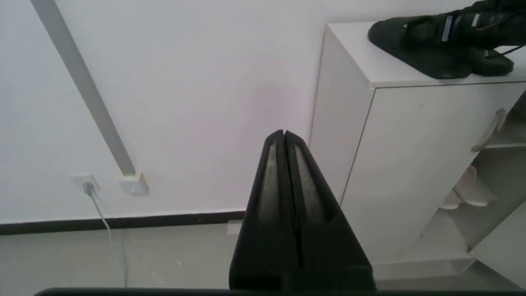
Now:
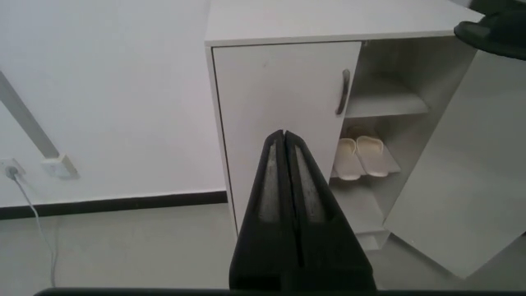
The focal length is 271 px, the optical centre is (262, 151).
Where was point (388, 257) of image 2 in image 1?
[466, 284]
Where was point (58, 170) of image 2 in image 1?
[134, 187]
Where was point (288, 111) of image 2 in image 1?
[425, 148]
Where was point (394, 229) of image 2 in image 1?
[482, 257]
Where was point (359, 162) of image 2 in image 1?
[454, 191]
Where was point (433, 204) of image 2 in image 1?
out of view
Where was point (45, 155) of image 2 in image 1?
[123, 173]
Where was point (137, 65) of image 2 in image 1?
[232, 87]
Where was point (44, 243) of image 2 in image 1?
[114, 257]
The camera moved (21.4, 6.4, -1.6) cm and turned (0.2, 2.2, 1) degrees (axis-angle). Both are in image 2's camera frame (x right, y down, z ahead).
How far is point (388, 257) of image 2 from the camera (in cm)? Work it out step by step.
Match in image 1: (466, 284)
Lens distortion: small
With the camera's turn undone = (466, 284) rotated by (-0.2, -2.2, -1) degrees = (453, 278)
Disparity in x = 453 - 388 = 65 px
Pixels from centre = 453 - 262 = 191 px
Depth = (focal length * move right - pixels from centre * move ahead) / disparity = (271 * 21.4 - 191 * (-1.6)) / 65 = (5799.4 - (-305.6)) / 65 = 6105 / 65 = 93.9 cm
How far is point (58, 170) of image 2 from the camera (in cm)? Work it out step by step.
Match in image 1: (134, 187)
Lens distortion: small
With the camera's turn undone = (134, 187) rotated by (-0.2, -2.2, -1) degrees = (122, 191)
Disparity in x = 122 - 58 = 64 px
Pixels from centre = 122 - 262 = -140 px
Depth = (focal length * move right - pixels from centre * move ahead) / disparity = (271 * 21.4 - (-140) * (-1.6)) / 64 = (5799.4 - 224) / 64 = 5575.4 / 64 = 87.1 cm
